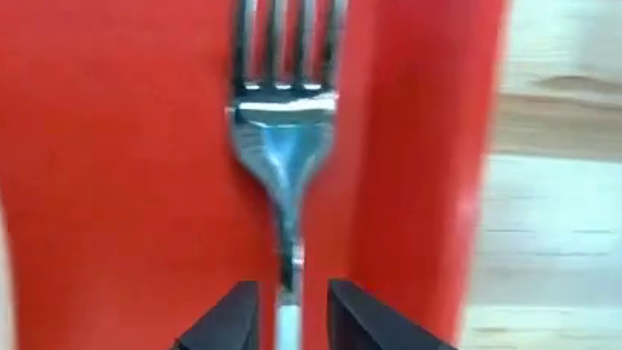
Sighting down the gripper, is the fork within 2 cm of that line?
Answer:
no
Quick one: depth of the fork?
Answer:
12.2 cm
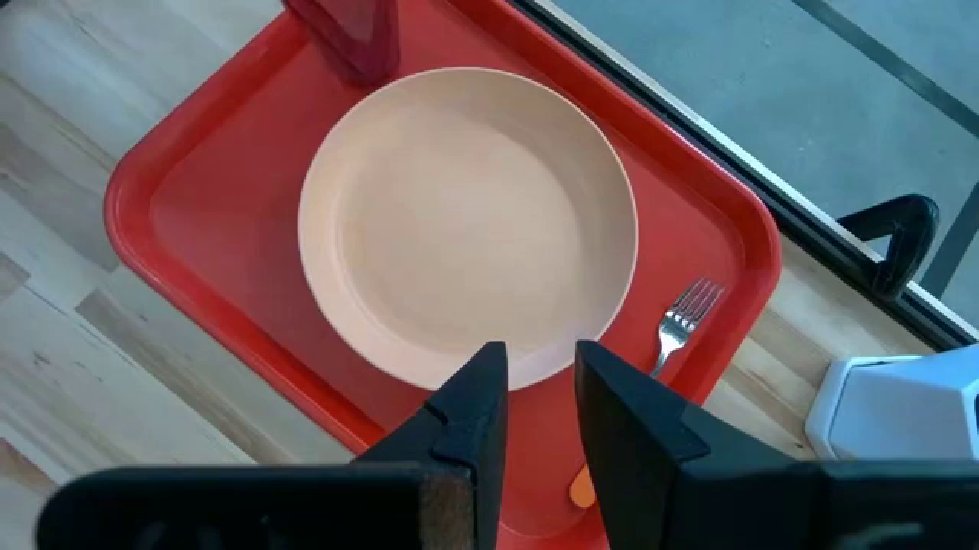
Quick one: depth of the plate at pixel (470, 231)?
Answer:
39.8 cm
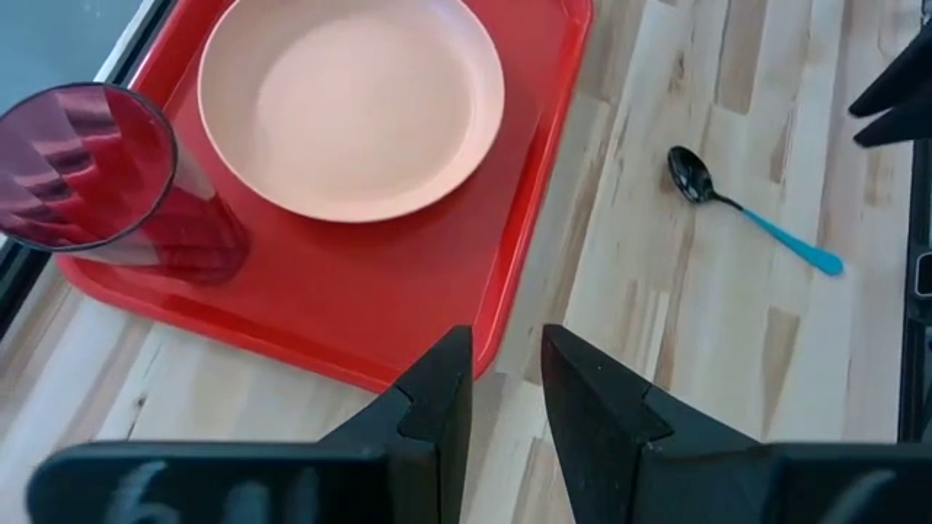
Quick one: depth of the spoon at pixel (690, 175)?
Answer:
43.6 cm
